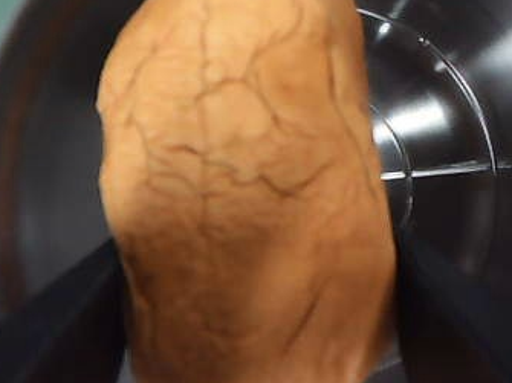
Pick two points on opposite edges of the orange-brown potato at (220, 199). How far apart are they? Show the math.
Actual size ≈ 4.6 cm
Edges: (107, 217), (379, 176)
Apparent size = √((379 - 107)² + (217 - 176)²) = 275 px
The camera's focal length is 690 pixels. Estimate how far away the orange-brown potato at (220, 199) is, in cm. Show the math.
Distance from the camera = focal length × actual size / apparent size = 690 × 4.6 / 275 = 11.5 cm
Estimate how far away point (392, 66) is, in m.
0.210
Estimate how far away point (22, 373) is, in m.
0.078
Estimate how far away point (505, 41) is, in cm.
18.0
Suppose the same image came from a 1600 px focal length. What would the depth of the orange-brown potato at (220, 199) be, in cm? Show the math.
Distance from the camera = focal length × actual size / apparent size = 1600 × 4.6 / 275 = 26.8 cm
